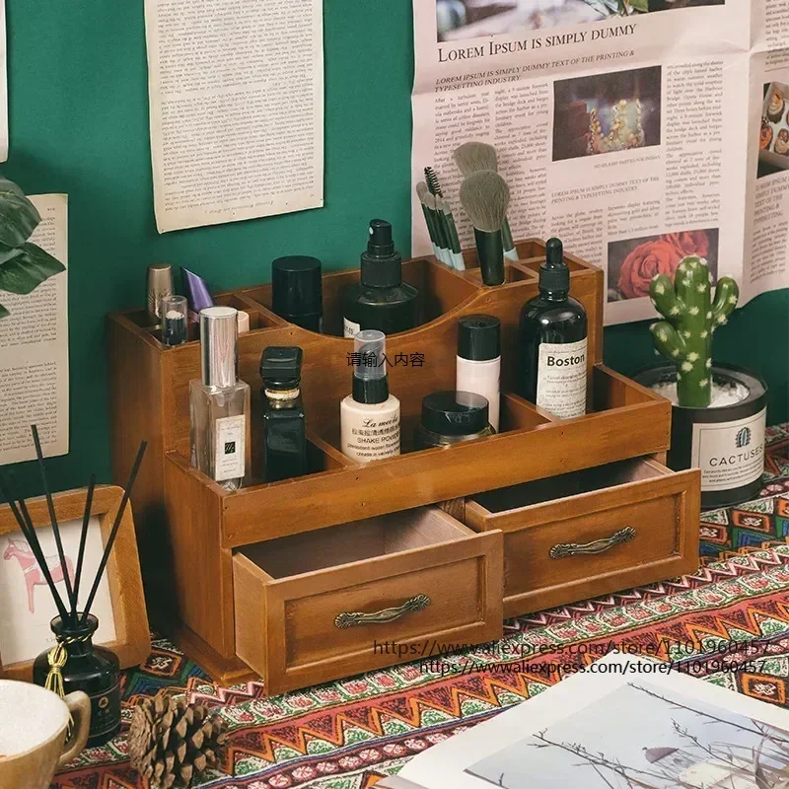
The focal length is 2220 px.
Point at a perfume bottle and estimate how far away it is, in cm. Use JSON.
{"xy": [219, 401], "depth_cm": 121.6}
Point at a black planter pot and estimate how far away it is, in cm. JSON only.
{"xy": [719, 436], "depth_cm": 139.3}
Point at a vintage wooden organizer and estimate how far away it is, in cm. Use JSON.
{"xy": [354, 496], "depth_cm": 122.9}
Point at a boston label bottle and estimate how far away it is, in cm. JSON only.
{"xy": [554, 341], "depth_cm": 130.5}
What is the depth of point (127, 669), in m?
1.24
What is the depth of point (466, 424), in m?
1.27
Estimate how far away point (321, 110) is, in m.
1.31
